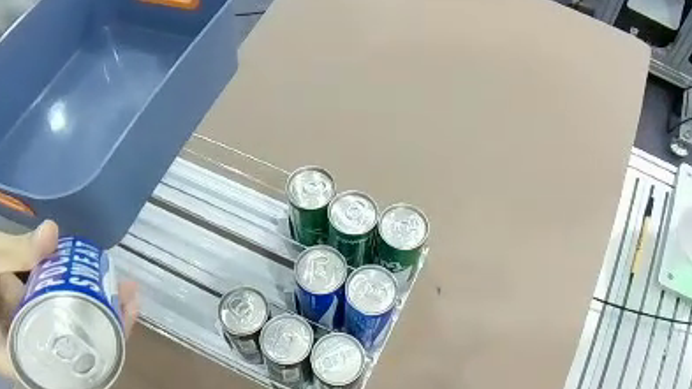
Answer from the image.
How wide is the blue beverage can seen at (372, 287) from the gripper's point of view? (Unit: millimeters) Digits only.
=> 45
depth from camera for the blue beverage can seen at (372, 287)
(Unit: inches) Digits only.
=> 23.8
